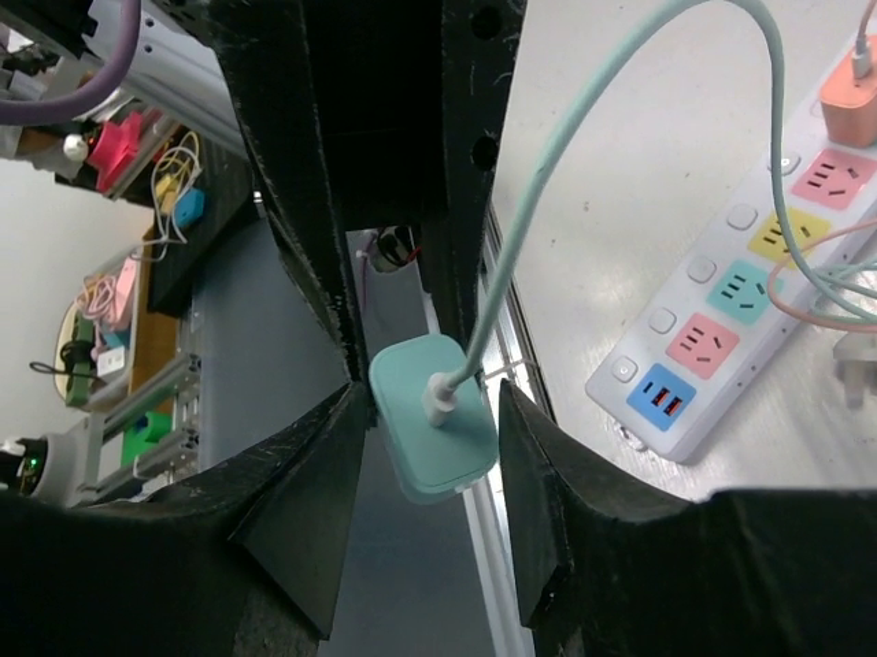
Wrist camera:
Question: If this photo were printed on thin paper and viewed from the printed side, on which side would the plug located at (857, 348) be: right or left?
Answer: right

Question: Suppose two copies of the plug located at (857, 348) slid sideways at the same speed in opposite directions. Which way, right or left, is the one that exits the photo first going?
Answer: right

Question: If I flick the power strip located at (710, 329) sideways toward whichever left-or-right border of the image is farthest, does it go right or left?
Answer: left

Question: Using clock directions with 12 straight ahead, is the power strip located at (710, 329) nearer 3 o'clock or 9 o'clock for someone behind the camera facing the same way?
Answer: 3 o'clock

